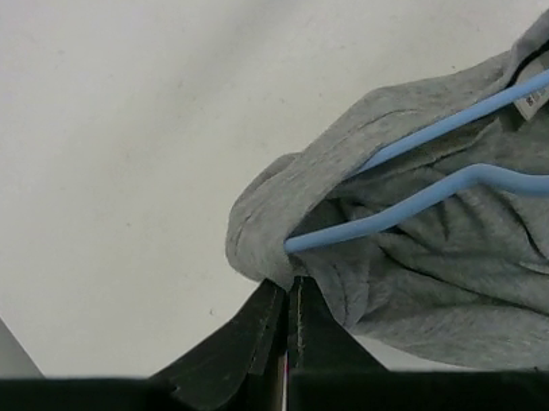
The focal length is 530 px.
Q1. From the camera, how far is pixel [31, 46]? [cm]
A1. ~42.7 centimetres.

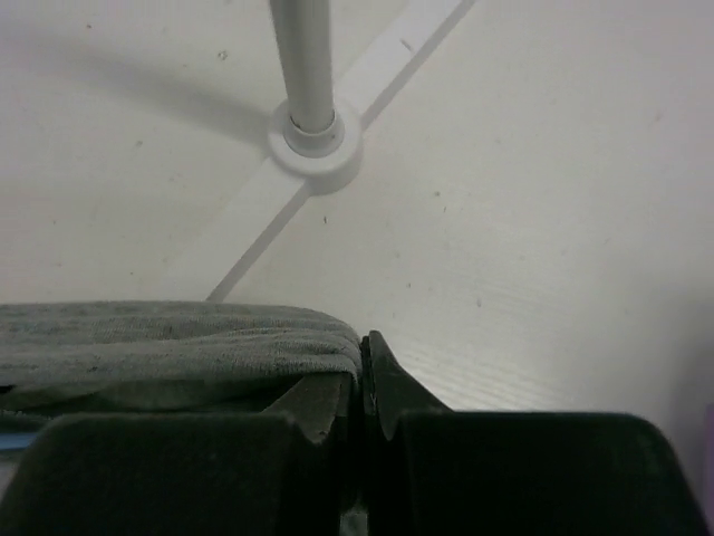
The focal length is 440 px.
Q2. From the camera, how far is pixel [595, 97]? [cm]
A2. ~29.3 centimetres.

